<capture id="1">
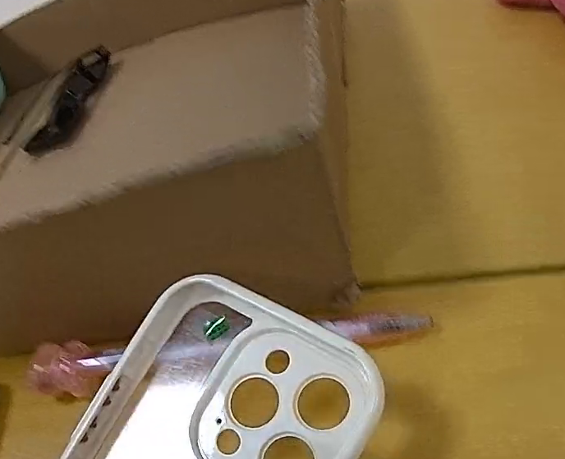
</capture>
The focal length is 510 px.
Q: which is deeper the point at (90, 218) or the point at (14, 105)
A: point at (14, 105)
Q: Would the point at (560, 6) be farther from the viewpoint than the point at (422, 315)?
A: Yes.
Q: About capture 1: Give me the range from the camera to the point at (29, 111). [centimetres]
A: 42.0
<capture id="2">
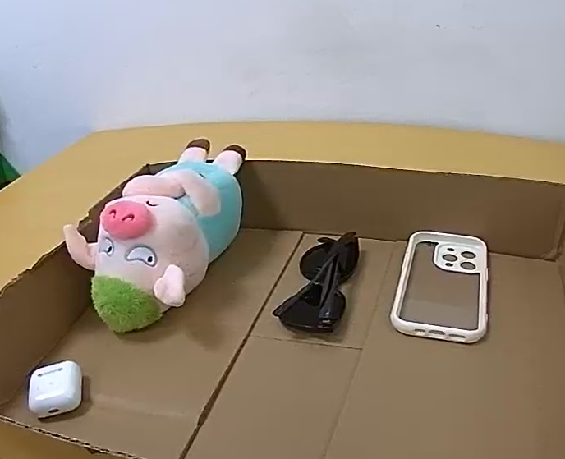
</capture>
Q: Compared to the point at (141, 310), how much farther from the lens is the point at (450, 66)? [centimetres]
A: 45.3
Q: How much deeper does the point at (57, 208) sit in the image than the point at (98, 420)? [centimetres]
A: 39.5
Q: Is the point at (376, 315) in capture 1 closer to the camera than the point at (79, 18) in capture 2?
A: Yes.
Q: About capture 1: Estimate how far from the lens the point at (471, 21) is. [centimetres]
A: 34.6
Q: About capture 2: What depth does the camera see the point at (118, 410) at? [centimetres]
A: 33.1
